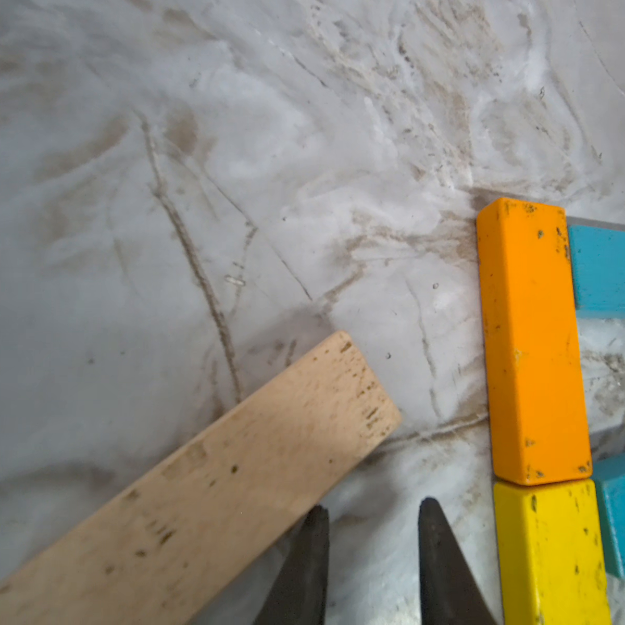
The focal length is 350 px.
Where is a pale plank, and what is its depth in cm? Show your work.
Pixel: (203, 486)
Endpoints: (154, 467), (235, 576)
Size in the image = sqrt((235 - 154)^2 + (576 - 467)^2) = 136 px
Physical size: about 2.9 cm
Depth = focal length * physical size / size in the image = 350 * 2.9 / 136 = 7.5 cm
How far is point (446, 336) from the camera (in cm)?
12.0
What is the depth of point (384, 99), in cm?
12.6
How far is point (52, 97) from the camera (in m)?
0.09
